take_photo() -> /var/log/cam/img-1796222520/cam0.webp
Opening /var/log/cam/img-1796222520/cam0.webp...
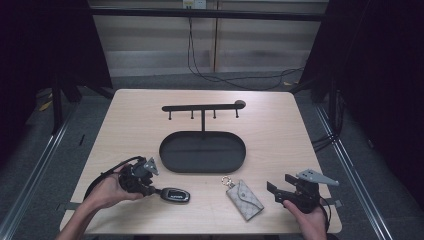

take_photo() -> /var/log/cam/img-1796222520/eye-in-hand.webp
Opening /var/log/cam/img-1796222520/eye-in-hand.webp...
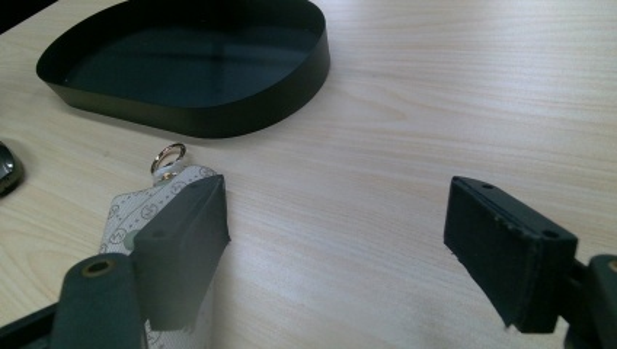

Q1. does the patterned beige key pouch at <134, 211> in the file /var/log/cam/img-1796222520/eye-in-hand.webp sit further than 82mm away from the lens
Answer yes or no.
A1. Yes.

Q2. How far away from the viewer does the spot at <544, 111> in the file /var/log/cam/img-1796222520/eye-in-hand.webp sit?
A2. Roughly 185mm.

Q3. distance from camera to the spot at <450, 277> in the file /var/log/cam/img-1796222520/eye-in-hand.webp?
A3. Somewhere near 140mm.

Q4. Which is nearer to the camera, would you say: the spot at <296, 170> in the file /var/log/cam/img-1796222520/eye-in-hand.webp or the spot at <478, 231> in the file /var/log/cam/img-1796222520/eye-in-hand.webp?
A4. The spot at <478, 231> in the file /var/log/cam/img-1796222520/eye-in-hand.webp, it seems.

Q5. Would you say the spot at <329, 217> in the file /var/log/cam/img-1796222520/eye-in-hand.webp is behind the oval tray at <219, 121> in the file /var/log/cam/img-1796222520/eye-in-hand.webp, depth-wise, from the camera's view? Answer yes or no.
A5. No.

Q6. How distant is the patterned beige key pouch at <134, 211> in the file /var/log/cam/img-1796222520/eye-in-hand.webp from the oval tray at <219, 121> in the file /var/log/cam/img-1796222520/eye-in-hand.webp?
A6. It comes to 79mm.

